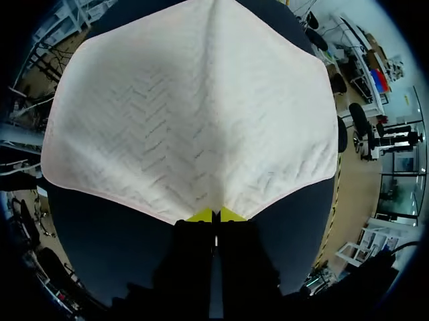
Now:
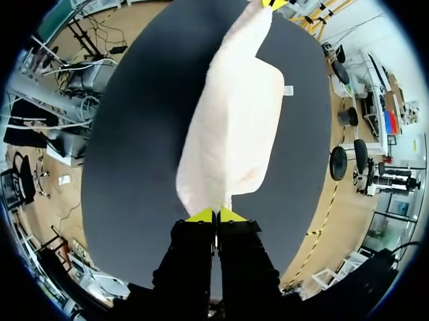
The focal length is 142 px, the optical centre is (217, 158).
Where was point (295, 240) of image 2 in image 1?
[315, 238]
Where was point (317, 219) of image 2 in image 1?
hidden
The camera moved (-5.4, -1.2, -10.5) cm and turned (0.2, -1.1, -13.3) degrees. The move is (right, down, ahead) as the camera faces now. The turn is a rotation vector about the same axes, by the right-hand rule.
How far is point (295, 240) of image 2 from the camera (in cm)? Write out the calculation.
Same point in image 1: (315, 238)
Lens distortion: too large to triangulate
Estimated depth ≈ 34.2 cm
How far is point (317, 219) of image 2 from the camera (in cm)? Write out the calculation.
Same point in image 1: hidden, so can't triangulate
Estimated depth ≈ 128.3 cm
